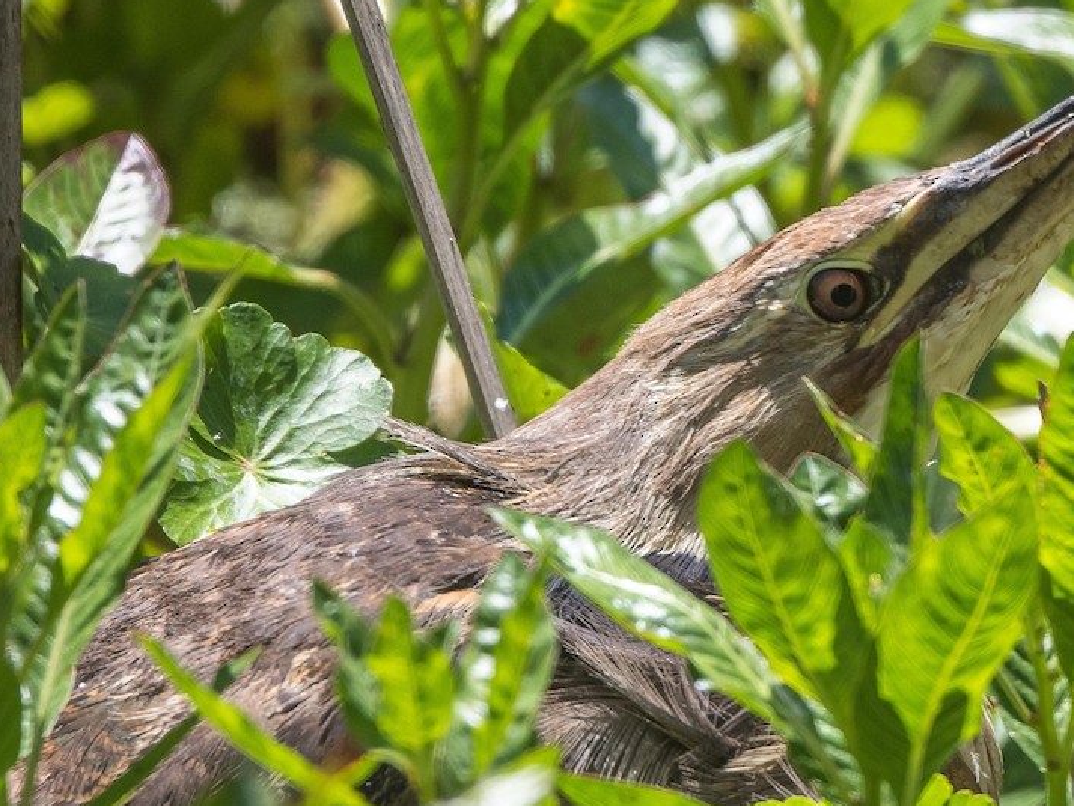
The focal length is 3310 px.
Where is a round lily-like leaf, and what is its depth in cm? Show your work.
Location: (268, 421)
Endpoints: (169, 534), (335, 348)
Apparent span = √((335 - 169)² + (534 - 348)²) = 249 px
True span ≈ 4.9 cm
Distance = focal length · true span / apparent span = 3310 · 4.9 / 249 = 65.1 cm
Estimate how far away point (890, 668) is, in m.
0.479
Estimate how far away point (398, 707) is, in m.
0.464
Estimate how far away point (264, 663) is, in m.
0.630
